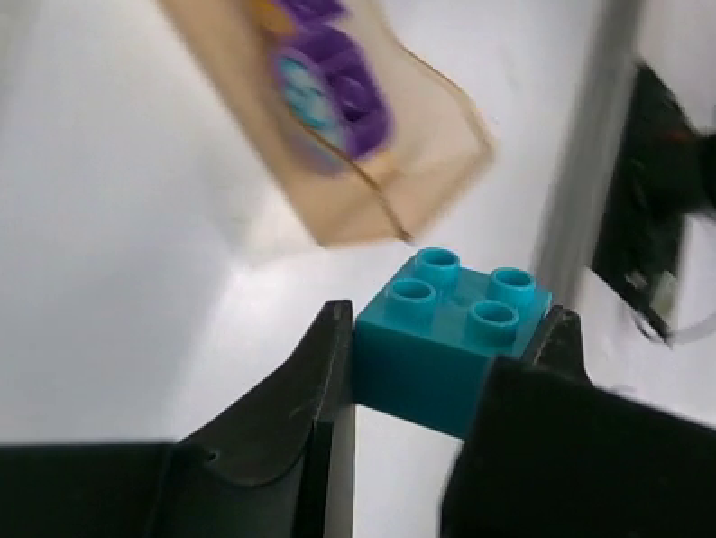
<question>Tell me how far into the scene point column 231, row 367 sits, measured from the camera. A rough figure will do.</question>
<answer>32 centimeters</answer>
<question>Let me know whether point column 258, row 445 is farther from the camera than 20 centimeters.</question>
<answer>no</answer>
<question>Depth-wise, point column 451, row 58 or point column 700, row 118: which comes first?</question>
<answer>point column 451, row 58</answer>
